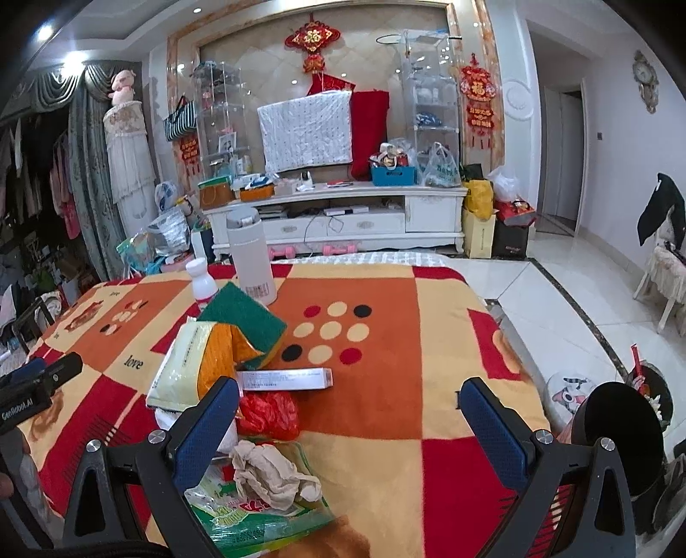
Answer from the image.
point <554, 322> depth estimate ... 41.5 inches
range delta point <159, 166> minus point <380, 330> ... 60.2 inches
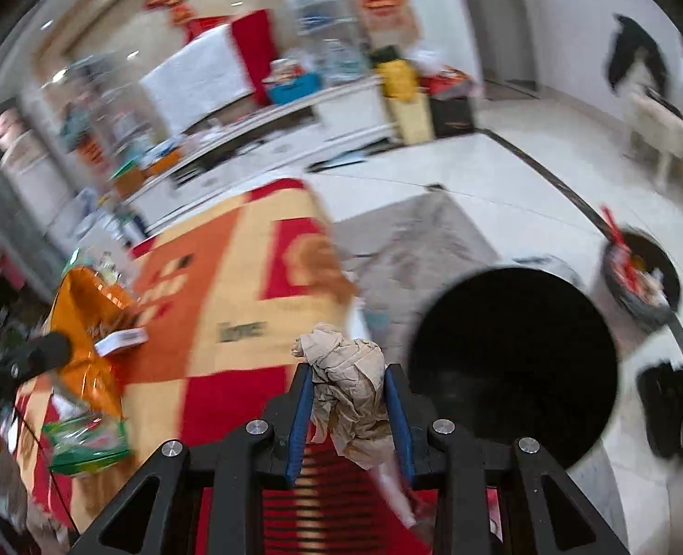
point <124, 196> depth estimate ... 62.2 inches
range delta point <138, 319> minus point <528, 477> ... 12.7 inches
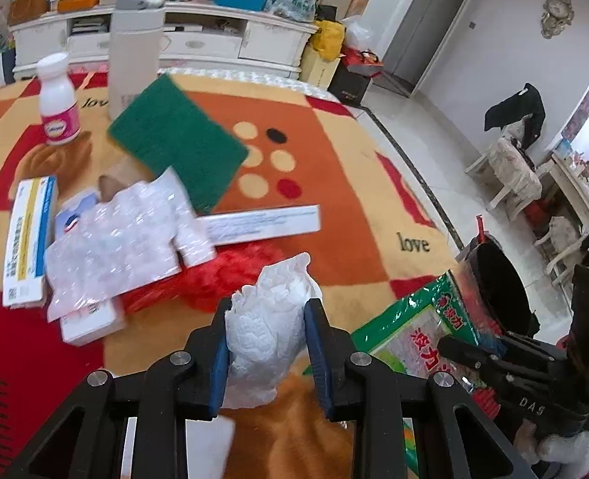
point <199, 6> depth estimate ... 42.1 inches
